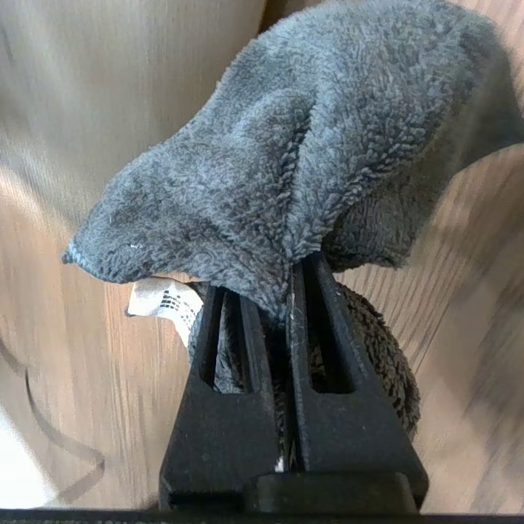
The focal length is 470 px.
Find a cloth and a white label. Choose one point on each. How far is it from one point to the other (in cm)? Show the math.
Cloth: at (300, 160), depth ≈ 11.4 cm
White label: at (158, 306), depth ≈ 13.2 cm
Offset in the image plane ≈ 5.2 cm
Depth offset = 13.2 - 11.4 = 1.8 cm
Straight-line distance = √(offset in the image plane² + depth offset²) = √(5.2² + 1.8²) = 5.5 cm
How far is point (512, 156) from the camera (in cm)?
21.0
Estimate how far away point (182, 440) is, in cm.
7.6
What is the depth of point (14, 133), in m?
0.283
